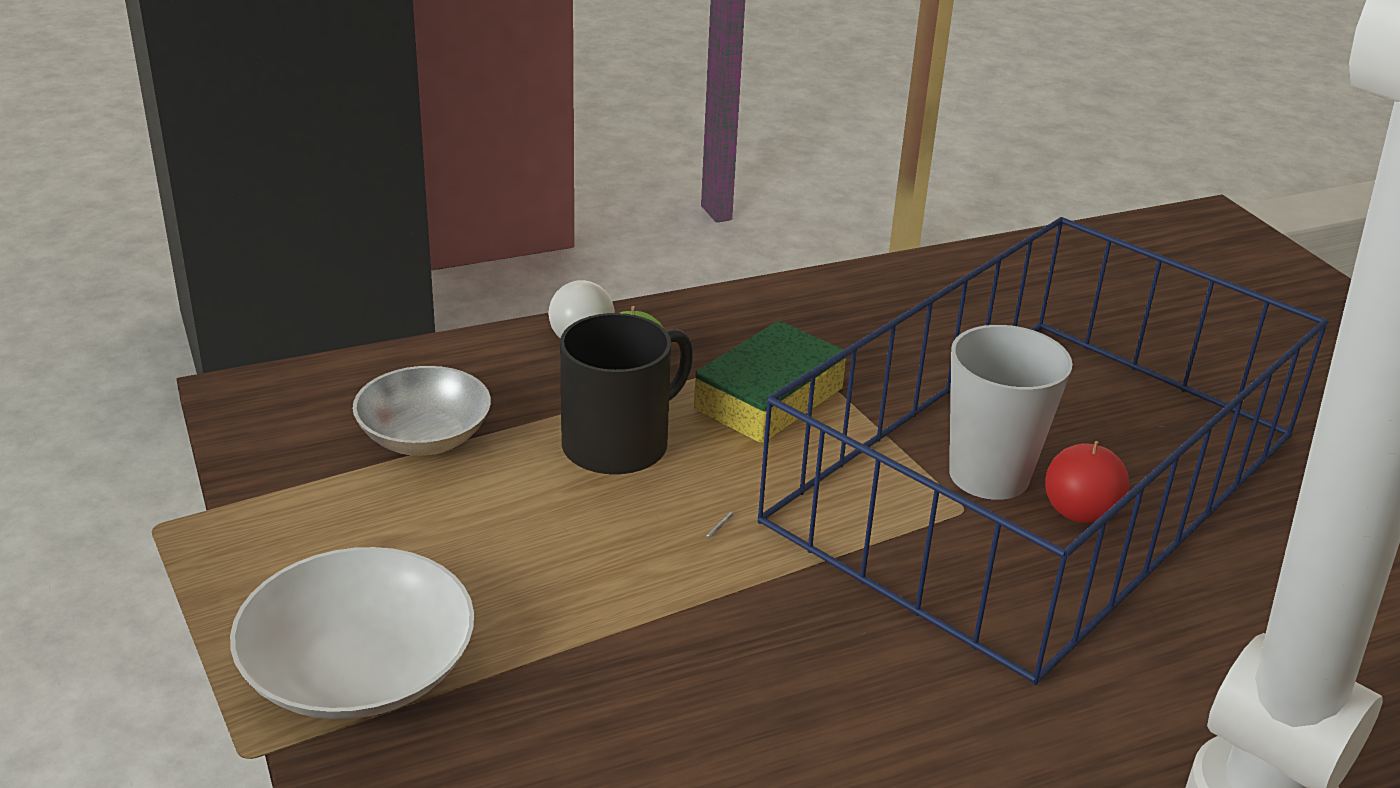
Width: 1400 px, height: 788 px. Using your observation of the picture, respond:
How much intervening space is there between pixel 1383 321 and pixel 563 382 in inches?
25.23

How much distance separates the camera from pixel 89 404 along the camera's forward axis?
2699 millimetres

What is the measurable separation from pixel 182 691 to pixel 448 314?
3.544 ft

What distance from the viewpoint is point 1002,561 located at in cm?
108.6

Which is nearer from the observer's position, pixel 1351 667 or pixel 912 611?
pixel 1351 667

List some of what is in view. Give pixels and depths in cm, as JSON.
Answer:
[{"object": "bowl", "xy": [352, 632], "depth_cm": 99.0}]

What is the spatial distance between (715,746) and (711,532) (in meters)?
0.203

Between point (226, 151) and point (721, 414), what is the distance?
1402 mm

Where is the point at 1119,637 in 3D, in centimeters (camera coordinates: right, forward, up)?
(28.7, 102.4, -16.7)

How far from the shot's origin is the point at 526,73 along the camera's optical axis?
9.816ft

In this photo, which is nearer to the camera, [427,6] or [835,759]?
[835,759]

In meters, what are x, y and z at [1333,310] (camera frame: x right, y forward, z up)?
(0.597, 1.410, 0.079)

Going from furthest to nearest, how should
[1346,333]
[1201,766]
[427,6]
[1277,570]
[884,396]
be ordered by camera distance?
1. [427,6]
2. [884,396]
3. [1277,570]
4. [1201,766]
5. [1346,333]

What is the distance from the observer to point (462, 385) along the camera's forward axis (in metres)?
1.202

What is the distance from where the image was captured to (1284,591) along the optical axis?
766 mm

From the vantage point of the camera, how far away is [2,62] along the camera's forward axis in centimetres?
397.6

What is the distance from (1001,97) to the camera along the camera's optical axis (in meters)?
4.060

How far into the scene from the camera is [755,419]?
1183mm
